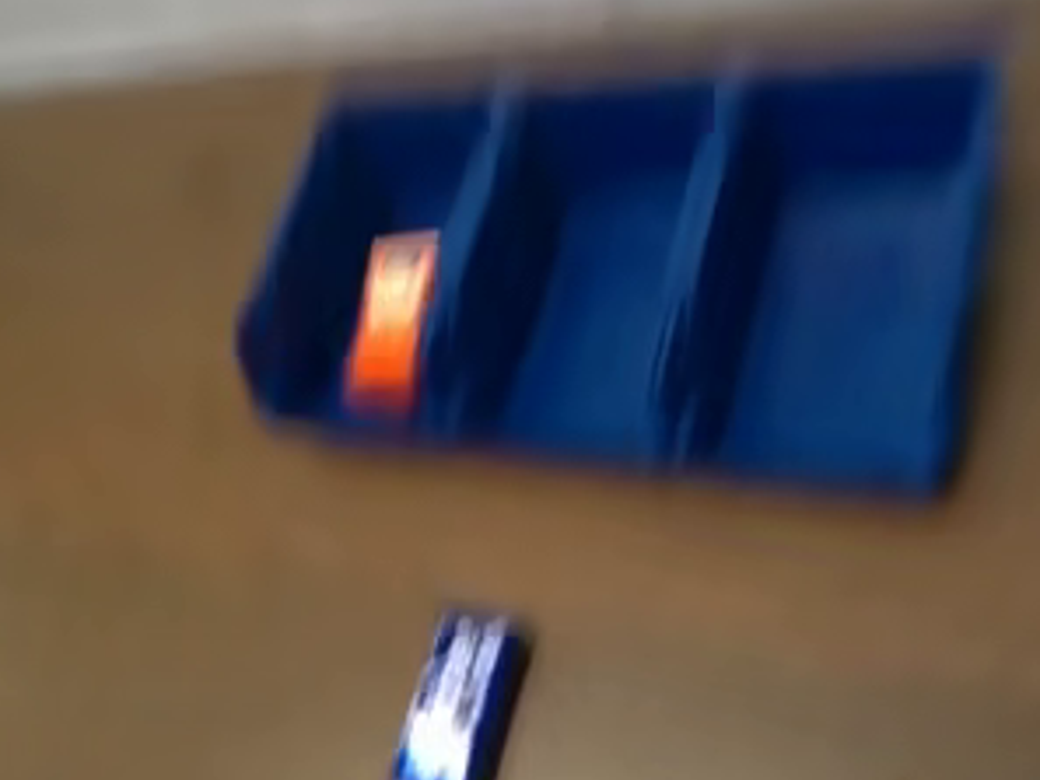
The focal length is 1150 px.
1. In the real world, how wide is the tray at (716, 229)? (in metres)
~0.166 metres
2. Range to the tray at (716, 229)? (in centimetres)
~44.4 centimetres
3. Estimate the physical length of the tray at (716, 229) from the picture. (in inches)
~11.6 inches
